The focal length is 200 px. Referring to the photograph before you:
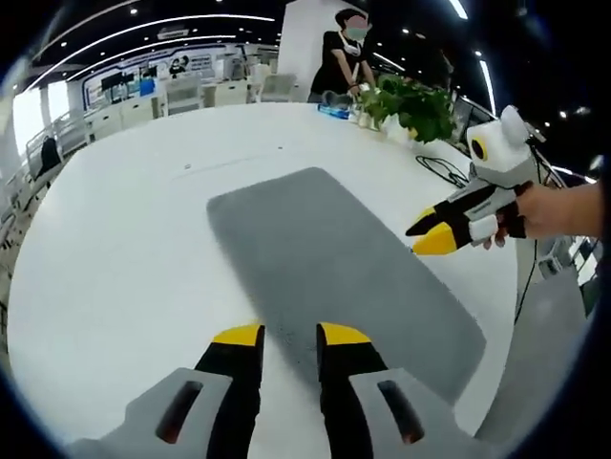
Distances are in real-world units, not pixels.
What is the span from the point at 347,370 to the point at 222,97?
2.73 m

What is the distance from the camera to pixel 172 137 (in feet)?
1.43

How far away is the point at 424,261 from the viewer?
243 millimetres

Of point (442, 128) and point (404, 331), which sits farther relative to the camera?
point (442, 128)

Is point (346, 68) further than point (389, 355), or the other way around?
point (346, 68)

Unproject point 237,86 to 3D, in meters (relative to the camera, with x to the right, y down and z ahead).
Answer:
(-0.773, -1.817, 1.948)

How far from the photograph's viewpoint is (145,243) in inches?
7.57

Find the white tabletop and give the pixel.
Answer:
(124,250)

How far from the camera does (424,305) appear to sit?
0.19 m

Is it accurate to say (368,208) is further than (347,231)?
Yes

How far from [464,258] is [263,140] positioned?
0.50 m

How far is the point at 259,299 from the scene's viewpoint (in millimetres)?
175

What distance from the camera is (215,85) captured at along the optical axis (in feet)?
5.93

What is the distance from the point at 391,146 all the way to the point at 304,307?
654 millimetres

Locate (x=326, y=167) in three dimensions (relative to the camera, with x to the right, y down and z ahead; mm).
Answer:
(54, -129, 385)

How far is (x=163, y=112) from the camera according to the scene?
1.65 m

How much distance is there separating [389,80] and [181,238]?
85.1cm

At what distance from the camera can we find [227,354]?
0.240 feet

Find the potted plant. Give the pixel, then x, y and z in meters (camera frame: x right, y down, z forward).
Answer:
[415,106], at (0.397, -0.431, 0.506)

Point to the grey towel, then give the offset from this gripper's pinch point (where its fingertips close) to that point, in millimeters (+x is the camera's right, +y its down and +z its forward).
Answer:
(334, 258), offset (42, -22, 98)
